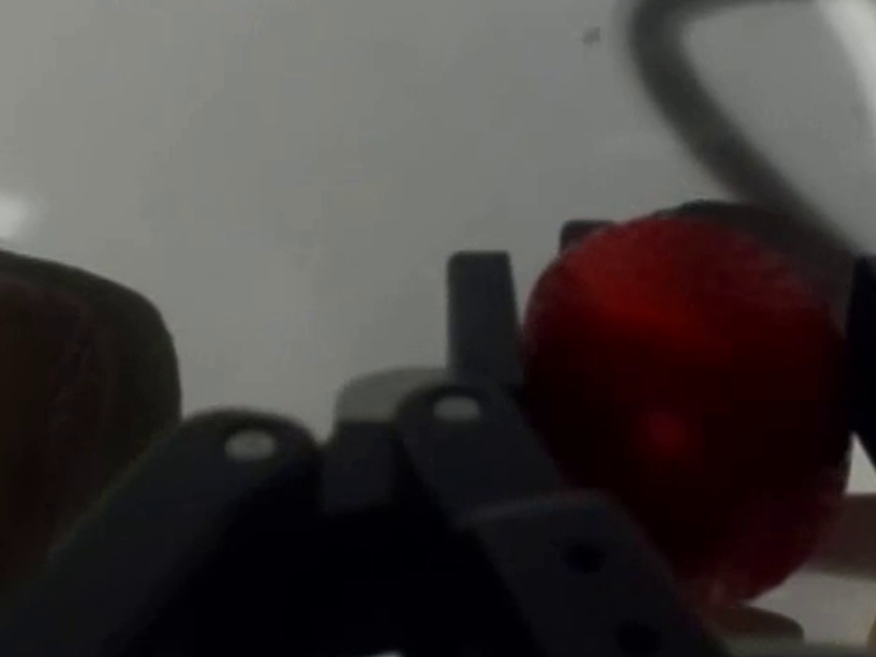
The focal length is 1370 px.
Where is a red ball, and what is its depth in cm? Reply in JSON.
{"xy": [686, 409], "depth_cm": 14.9}
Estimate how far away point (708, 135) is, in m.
0.18
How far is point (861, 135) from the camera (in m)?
0.18
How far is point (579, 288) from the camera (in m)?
0.16
